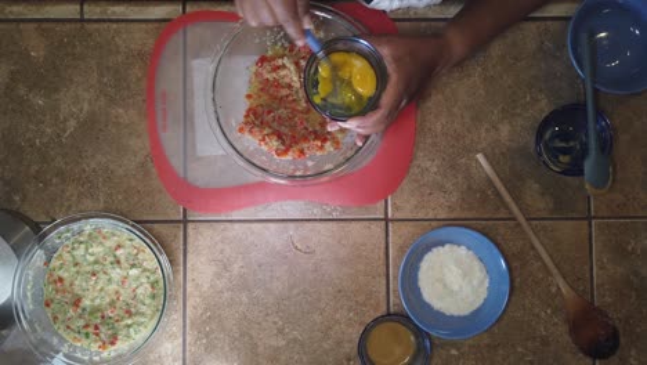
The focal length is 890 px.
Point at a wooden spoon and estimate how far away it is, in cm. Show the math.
Pixel: (577, 307)
Edges: (479, 154), (608, 356)
Span in pixels = sqrt((608 - 479)^2 + (356 - 154)^2) = 240 px
Real span: about 34.3 cm
Depth = focal length * real span / span in pixels = 890 * 34.3 / 240 = 127.2 cm
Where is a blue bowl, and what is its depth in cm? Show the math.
Pixel: (455, 321)
Edges: (449, 227), (459, 339)
Span in pixels = sqrt((459 - 449)^2 + (339 - 227)^2) = 112 px
Real span: about 16.4 cm
Depth = focal length * real span / span in pixels = 890 * 16.4 / 112 = 130.3 cm
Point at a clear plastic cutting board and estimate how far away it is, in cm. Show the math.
Pixel: (202, 147)
Edges: (147, 94), (404, 174)
Span in pixels = sqrt((404 - 147)^2 + (174 - 94)^2) = 269 px
Real span: about 40.1 cm
Depth = focal length * real span / span in pixels = 890 * 40.1 / 269 = 132.7 cm
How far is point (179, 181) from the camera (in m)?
1.32
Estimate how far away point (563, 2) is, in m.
1.32
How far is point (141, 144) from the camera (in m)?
1.32
